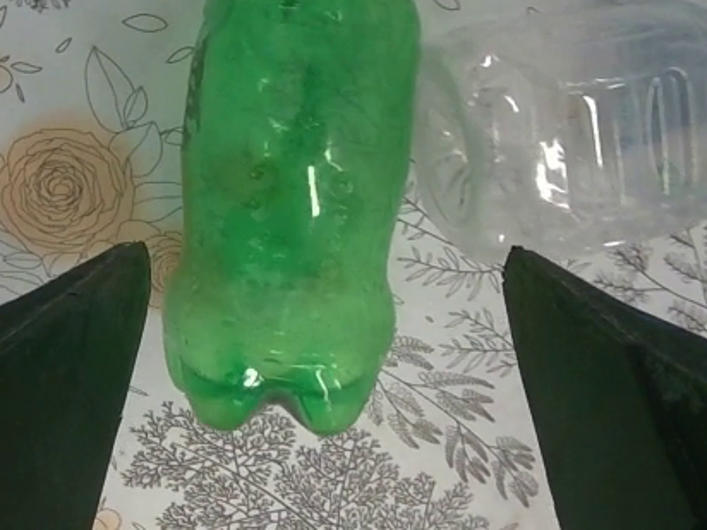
Hey, is the green bottle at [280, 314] within 0.7 centimeters of your fingertips right now?
nope

